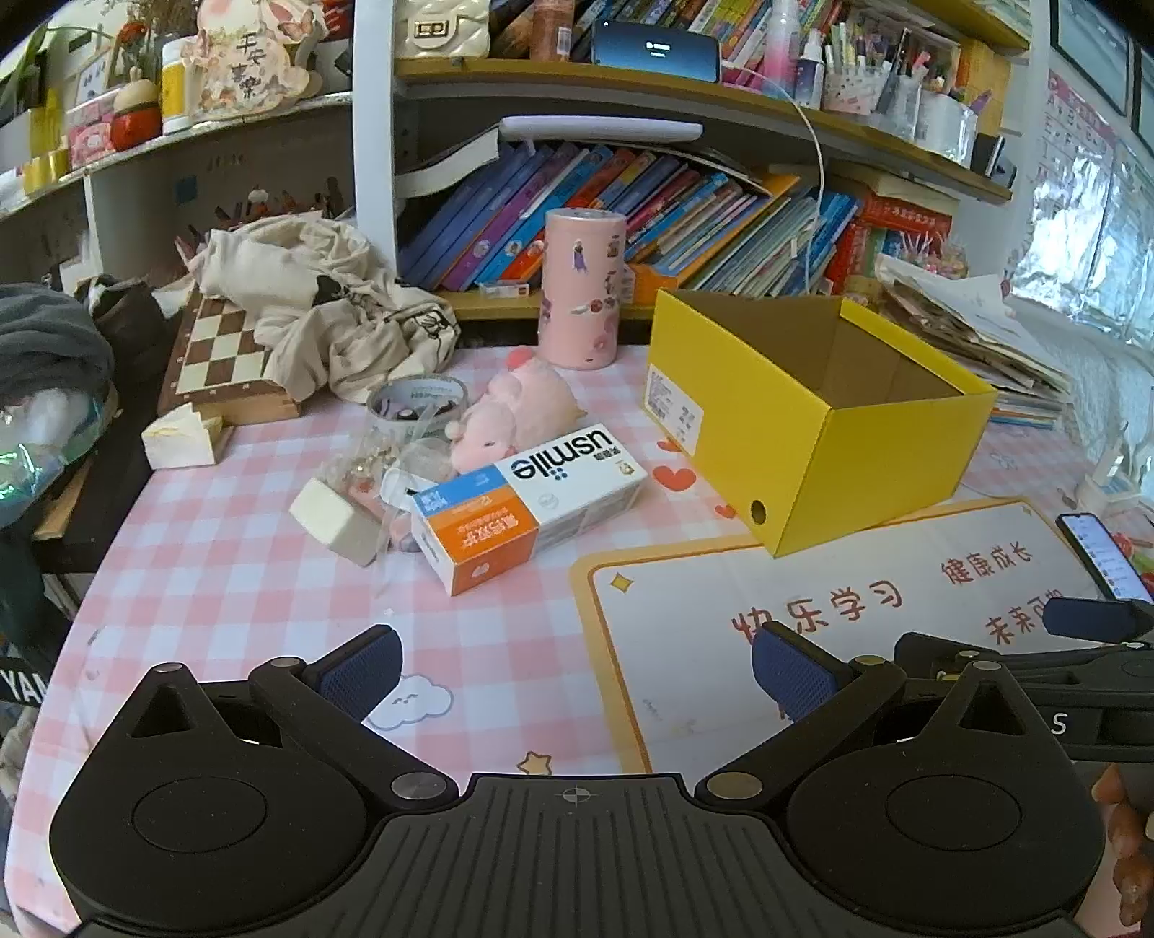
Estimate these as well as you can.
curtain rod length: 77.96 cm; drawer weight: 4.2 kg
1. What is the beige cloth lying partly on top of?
The chessboard
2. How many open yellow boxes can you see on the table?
There is one open yellow box on the table.
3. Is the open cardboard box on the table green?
No, it's yellow.
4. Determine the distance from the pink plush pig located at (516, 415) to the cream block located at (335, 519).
141 mm
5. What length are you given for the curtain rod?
77.96 cm
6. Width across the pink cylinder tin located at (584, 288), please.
It's about 77 mm across.
